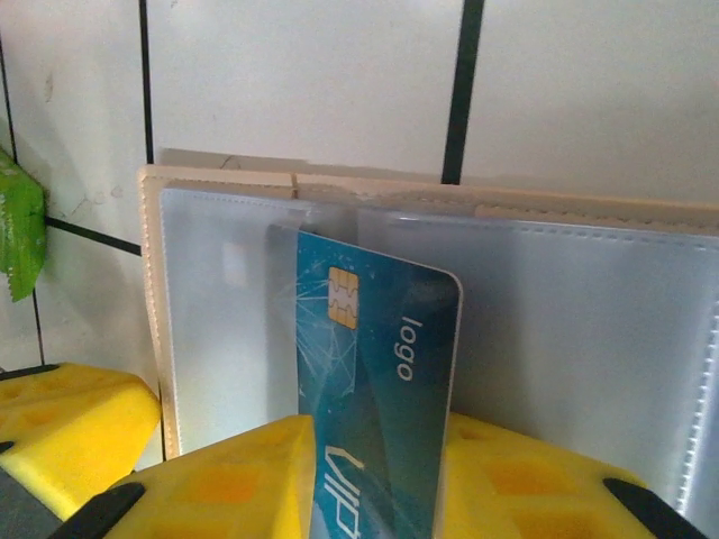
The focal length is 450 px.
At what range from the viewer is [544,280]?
0.079 m

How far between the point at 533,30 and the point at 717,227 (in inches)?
1.66

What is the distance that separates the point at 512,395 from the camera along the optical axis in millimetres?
84

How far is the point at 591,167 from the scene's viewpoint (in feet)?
0.238

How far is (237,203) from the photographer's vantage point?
115 mm

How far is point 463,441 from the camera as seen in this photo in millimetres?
76

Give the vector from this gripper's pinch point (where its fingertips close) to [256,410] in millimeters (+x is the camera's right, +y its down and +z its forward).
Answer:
(-31, 4, 31)

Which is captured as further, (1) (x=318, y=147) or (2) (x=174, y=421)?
(2) (x=174, y=421)

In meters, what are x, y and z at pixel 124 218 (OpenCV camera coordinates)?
(-0.081, -0.019, 0.152)

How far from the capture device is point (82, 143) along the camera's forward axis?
0.518 feet

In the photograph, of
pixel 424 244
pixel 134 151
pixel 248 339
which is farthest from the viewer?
pixel 134 151

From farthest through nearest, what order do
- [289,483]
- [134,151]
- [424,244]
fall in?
[134,151]
[424,244]
[289,483]

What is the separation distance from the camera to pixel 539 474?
6.7cm

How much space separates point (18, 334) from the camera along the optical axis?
229 millimetres

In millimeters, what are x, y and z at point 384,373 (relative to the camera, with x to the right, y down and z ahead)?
(5, 18, 79)

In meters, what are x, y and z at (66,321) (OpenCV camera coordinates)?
(-0.129, 0.021, 0.194)

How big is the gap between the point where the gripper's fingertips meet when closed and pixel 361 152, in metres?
0.061

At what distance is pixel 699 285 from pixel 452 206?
1.65 inches

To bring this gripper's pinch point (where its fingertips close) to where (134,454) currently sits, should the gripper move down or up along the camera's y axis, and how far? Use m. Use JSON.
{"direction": "down", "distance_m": 0.022}

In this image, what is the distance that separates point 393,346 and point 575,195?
4.0 centimetres

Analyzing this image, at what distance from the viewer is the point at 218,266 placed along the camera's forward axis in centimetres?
12.4

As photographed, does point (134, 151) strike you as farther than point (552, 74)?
Yes

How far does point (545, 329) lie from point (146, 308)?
0.434ft

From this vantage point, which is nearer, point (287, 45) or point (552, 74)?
point (552, 74)

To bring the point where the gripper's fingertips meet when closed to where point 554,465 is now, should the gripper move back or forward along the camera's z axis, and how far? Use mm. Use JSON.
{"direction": "back", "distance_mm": 25}

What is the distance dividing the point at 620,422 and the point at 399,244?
0.051 m

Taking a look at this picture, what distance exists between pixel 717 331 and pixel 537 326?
0.026m
